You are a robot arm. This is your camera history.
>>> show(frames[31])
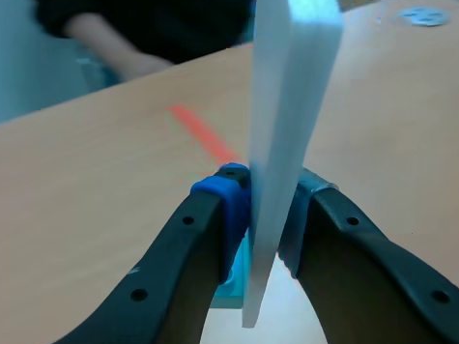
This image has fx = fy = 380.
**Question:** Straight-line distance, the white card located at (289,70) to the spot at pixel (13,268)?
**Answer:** 34.5 cm

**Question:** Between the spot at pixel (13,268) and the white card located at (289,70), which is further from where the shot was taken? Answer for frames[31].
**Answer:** the spot at pixel (13,268)

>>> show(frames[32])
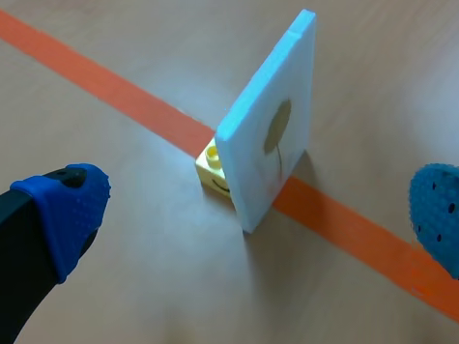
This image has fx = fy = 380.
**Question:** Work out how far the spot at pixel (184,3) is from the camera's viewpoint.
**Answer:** 24.6 cm

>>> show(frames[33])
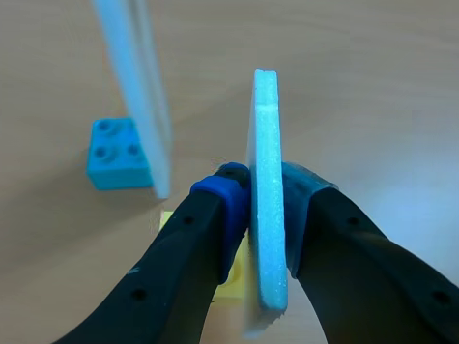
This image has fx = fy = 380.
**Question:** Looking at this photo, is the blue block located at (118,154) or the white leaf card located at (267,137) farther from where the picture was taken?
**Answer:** the blue block

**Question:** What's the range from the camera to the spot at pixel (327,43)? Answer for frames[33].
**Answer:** 24.9 cm

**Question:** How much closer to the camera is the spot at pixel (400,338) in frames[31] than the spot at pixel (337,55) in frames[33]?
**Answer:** 17.7 cm

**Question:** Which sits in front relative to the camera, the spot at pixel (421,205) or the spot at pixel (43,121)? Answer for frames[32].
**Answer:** the spot at pixel (421,205)

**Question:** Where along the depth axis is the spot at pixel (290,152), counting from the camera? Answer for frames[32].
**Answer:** 16.8 cm

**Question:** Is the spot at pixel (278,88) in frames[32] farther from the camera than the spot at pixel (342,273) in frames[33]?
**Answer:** yes

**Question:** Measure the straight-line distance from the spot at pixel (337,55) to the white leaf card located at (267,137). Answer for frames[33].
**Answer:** 17.0 cm

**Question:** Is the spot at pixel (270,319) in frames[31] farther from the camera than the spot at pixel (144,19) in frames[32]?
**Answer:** yes

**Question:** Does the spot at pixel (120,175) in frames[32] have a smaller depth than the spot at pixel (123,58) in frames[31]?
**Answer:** yes

